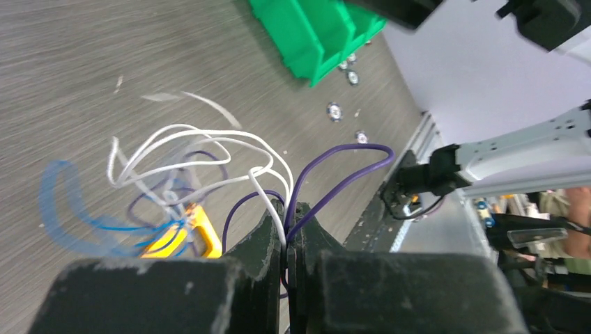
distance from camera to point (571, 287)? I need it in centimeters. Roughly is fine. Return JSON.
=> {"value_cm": 355}
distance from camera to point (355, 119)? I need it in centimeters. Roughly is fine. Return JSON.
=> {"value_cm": 63}
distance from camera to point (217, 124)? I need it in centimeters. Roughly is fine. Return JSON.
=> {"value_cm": 40}
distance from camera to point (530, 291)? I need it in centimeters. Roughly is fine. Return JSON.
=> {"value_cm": 220}
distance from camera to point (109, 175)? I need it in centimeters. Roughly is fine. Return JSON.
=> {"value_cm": 31}
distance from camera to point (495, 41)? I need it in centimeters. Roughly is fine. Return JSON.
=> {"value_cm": 71}
